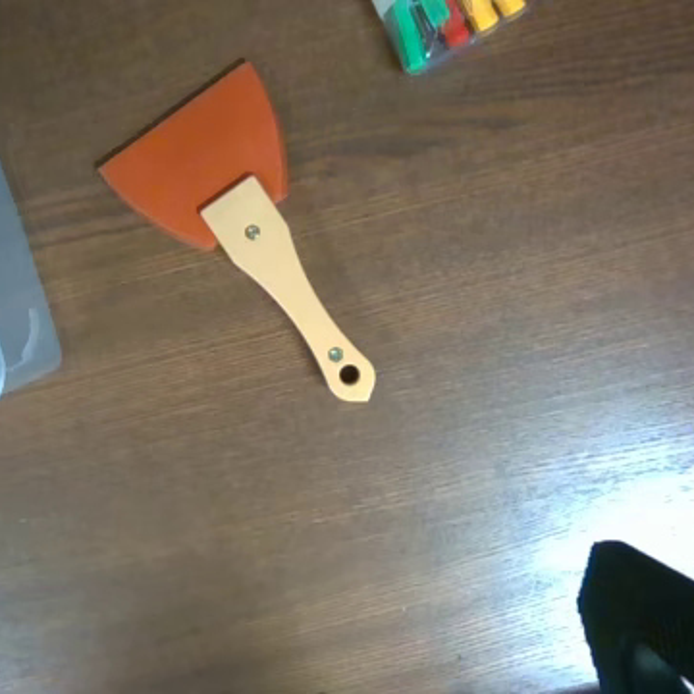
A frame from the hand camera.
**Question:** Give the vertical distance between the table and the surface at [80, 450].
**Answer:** ~0.0 cm.

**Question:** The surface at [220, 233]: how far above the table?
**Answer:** ~1.6 cm.

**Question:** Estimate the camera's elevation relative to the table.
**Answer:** ~34.1 cm.

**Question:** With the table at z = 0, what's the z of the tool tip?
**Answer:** ~24.9 cm.

